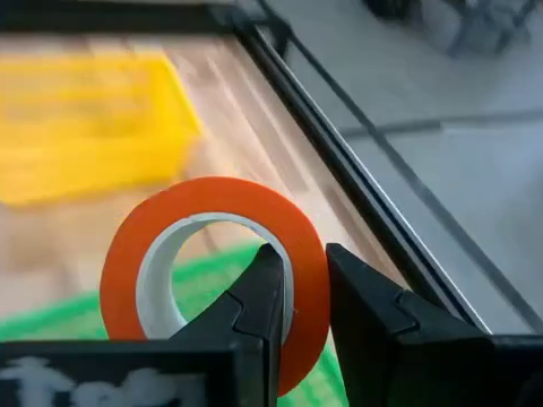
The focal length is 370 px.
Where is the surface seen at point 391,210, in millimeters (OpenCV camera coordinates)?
(103, 6, 313)

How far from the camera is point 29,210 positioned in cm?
26.2

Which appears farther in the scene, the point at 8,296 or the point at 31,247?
the point at 31,247

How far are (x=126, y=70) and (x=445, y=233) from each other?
4.975 feet

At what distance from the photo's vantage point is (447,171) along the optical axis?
180.8 cm

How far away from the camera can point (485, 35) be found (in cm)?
309.0

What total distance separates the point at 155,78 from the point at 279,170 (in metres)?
0.140

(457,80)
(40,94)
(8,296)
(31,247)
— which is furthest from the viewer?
(457,80)

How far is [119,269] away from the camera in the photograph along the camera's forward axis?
99 millimetres

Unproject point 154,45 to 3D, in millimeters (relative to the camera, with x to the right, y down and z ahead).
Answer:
(-140, -188, 439)

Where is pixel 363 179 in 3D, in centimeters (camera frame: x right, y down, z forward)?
(8.5, -2.2, 33.9)

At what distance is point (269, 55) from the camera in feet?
1.525

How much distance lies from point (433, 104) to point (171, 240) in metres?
2.421

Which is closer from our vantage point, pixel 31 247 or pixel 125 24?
pixel 31 247

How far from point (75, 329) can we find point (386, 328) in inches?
6.67

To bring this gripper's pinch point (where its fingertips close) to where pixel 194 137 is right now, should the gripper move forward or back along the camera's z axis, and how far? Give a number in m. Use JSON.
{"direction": "forward", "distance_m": 0.165}

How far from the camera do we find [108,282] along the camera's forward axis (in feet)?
0.327

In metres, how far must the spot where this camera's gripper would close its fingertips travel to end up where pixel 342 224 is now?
0.212

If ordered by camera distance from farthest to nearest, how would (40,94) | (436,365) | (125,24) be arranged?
(125,24) > (40,94) > (436,365)

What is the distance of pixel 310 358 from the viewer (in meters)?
0.095

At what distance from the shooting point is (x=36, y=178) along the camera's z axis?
246mm

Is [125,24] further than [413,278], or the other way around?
[125,24]

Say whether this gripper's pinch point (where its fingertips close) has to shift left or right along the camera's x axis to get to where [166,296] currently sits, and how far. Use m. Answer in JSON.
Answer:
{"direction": "left", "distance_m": 0.044}

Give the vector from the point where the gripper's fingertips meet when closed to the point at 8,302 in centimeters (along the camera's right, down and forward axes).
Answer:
(-16.8, 4.1, 11.0)

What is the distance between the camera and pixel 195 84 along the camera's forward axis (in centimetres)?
40.5

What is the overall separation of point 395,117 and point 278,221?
6.934 feet

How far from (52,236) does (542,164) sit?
2.435 m
